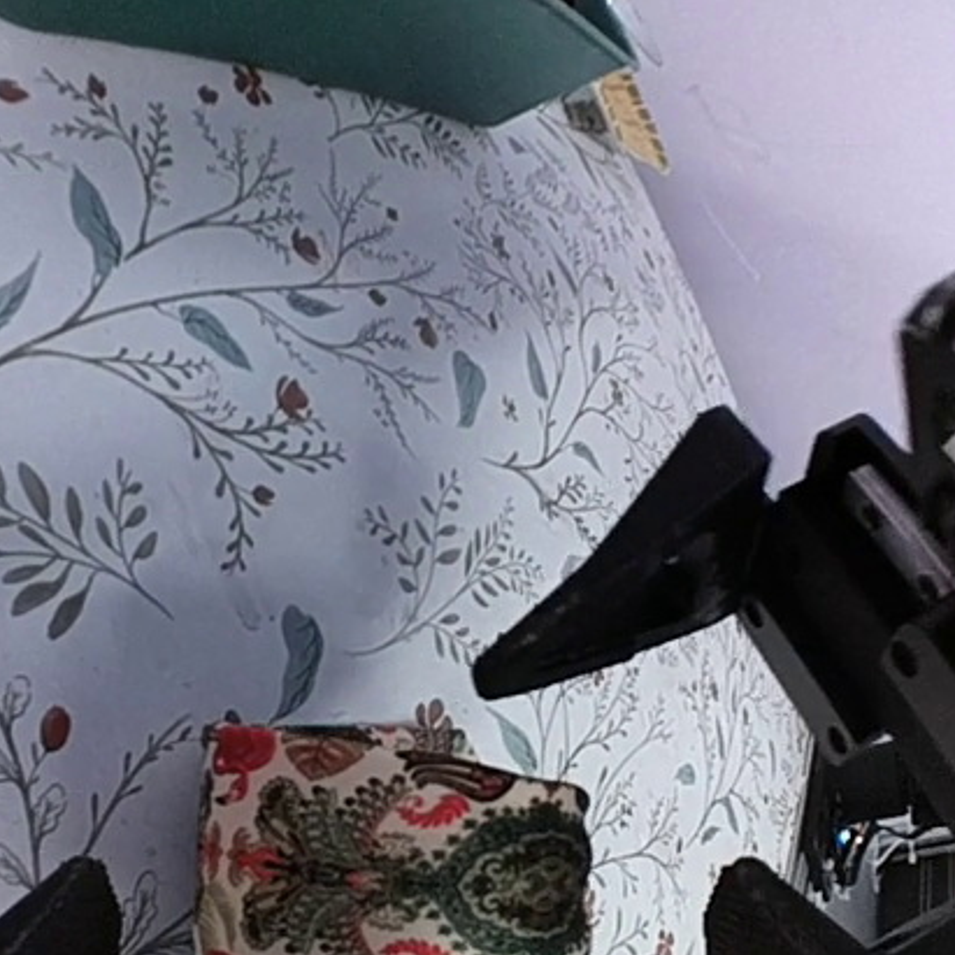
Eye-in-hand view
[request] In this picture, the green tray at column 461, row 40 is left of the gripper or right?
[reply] Right.
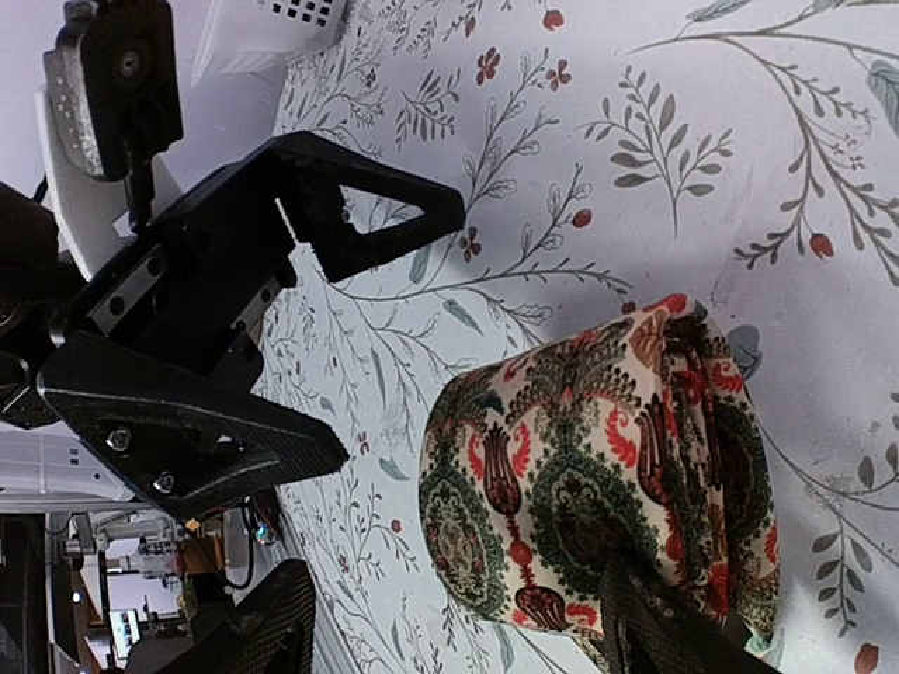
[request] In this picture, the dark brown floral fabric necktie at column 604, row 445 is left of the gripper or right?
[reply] Right.
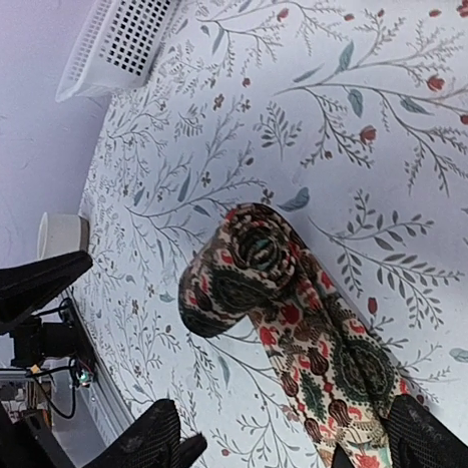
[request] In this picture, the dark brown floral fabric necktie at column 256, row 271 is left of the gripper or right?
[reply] Left.
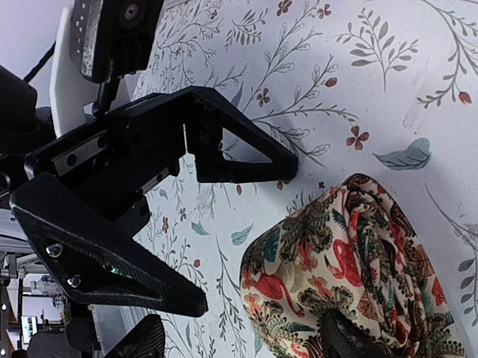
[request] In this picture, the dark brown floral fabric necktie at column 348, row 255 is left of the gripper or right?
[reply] Right.
